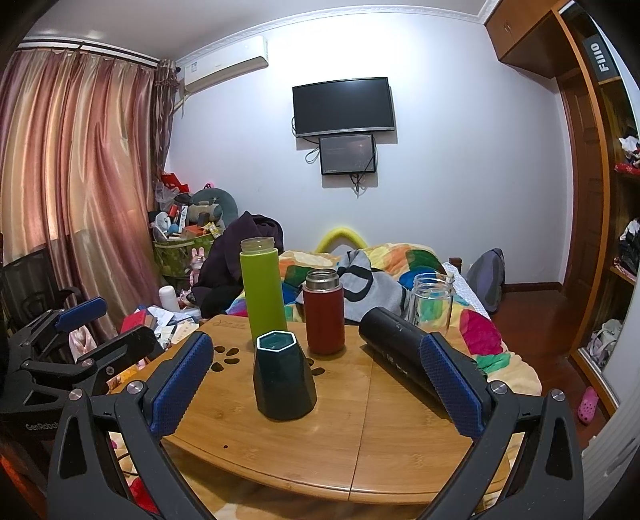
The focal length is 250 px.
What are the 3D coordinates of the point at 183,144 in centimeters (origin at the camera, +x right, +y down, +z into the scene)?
(-130.0, -120.5, 199.4)

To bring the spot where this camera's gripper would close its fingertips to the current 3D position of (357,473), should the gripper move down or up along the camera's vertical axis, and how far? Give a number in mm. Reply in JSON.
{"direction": "down", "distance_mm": 157}

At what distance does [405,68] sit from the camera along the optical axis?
1.372m

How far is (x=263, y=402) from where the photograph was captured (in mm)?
247

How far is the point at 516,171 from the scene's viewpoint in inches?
54.68

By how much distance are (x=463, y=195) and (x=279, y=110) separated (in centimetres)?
160.1

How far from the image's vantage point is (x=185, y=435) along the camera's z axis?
0.677ft

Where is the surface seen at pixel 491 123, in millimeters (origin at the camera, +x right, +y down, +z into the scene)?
(1407, -1129, 1331)

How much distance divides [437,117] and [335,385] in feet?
6.380

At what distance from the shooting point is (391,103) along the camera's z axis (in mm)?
1470

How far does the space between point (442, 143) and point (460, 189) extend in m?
0.373

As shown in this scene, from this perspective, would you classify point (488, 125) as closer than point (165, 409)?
No

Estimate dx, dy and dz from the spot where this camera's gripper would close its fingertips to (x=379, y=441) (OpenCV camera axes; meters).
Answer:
(0.067, 0.147, 0.075)

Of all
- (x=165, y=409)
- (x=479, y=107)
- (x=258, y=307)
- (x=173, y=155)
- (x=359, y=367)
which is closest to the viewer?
(x=165, y=409)

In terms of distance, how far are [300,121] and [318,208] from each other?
0.711 meters

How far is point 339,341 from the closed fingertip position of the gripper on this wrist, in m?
0.263

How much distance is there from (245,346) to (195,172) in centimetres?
218.8

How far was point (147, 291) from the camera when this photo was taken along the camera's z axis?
1.697 metres

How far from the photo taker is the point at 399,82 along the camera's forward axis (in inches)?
56.37

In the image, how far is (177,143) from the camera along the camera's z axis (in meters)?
2.004

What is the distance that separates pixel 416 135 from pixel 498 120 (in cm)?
77.3

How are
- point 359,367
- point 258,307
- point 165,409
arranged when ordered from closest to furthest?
1. point 165,409
2. point 359,367
3. point 258,307

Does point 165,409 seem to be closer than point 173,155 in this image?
Yes

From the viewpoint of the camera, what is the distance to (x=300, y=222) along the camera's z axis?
198.6 cm

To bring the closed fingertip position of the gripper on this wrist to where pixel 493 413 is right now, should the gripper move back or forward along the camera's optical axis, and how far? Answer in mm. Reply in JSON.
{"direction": "back", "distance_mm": 77}

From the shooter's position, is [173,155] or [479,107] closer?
[479,107]

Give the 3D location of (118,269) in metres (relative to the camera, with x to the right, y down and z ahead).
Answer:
(-1.477, 0.031, 1.443)
